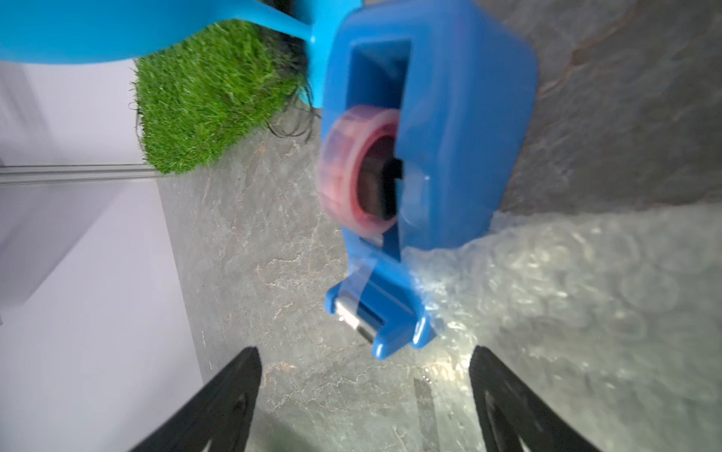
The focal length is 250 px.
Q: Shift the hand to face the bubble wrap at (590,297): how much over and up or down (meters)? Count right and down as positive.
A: (0.075, -0.029)
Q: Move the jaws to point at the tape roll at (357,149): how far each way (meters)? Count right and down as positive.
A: (-0.002, -0.072)
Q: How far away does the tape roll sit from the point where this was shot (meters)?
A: 0.073
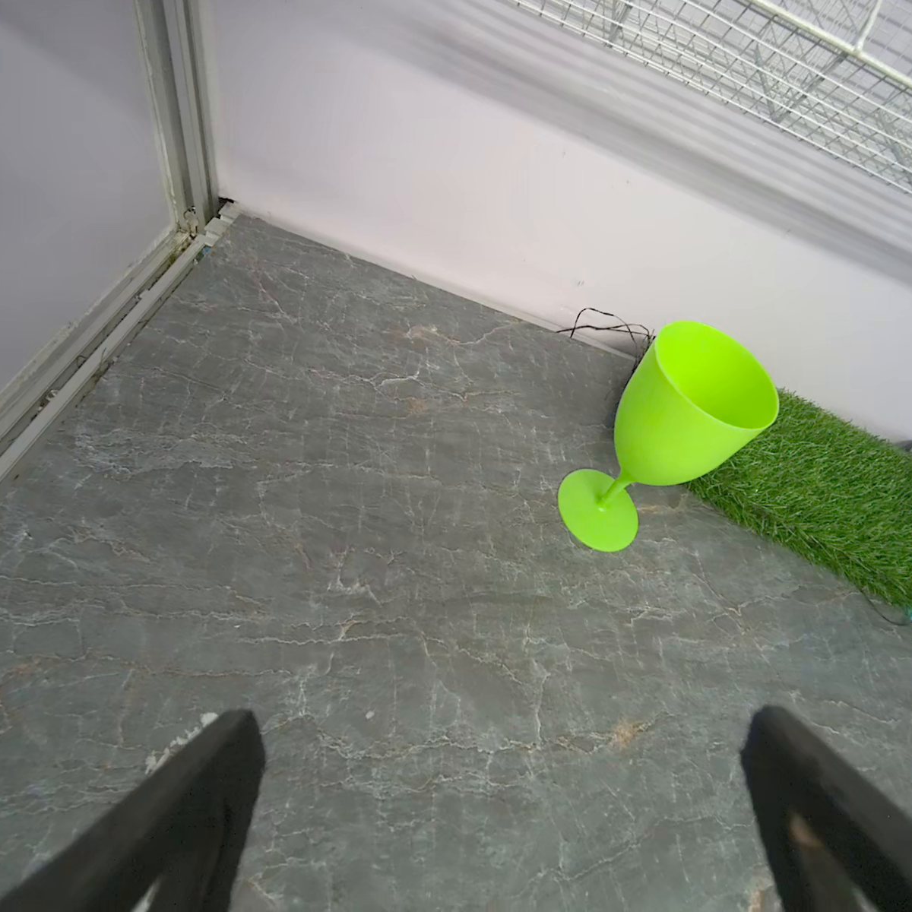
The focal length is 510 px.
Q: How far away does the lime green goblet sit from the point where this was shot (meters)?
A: 0.289
